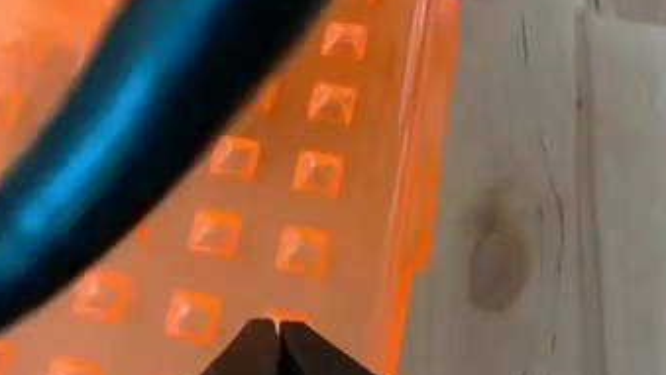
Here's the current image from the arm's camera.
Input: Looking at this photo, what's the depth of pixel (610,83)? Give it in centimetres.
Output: 22.9
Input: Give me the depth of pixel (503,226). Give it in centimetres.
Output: 19.9
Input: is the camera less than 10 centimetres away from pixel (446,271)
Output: No.
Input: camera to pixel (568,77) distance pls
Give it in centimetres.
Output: 22.9
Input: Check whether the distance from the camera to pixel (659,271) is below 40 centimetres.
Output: Yes.
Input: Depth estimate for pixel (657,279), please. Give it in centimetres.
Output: 19.9
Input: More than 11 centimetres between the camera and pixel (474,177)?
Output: Yes.
